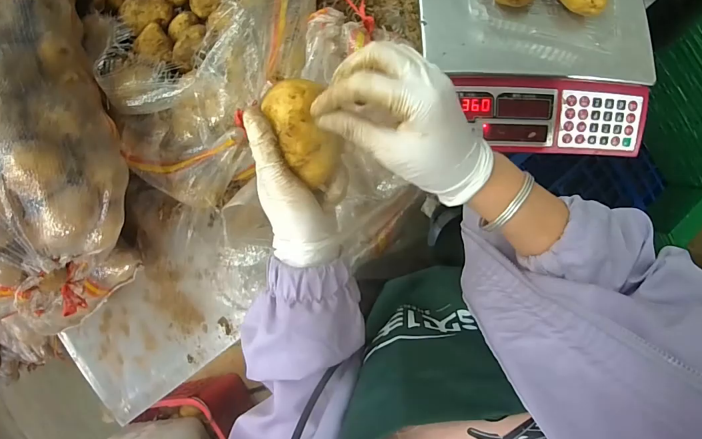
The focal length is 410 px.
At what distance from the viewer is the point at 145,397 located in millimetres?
718

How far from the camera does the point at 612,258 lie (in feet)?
0.881

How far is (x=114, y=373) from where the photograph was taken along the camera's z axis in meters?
0.736

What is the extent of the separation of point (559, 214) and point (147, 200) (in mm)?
632

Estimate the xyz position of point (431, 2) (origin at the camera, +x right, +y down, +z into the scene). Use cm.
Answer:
(9.4, -25.3, 42.4)

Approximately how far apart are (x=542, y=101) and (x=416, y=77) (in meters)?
0.297

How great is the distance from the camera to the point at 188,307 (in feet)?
2.173

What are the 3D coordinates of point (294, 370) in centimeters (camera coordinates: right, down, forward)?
(-4.2, 11.3, 29.1)

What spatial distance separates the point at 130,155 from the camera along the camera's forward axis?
0.506 metres

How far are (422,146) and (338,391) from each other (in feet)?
0.675

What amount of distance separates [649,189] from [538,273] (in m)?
1.160

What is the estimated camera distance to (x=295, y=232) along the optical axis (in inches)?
11.15

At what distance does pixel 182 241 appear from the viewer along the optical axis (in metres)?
0.645

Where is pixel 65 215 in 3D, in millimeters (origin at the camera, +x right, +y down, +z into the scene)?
(-289, -4, 342)

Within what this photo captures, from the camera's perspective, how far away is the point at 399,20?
52.7 cm

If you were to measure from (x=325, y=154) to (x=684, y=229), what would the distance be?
1051 millimetres

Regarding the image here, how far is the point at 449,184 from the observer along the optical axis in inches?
10.70
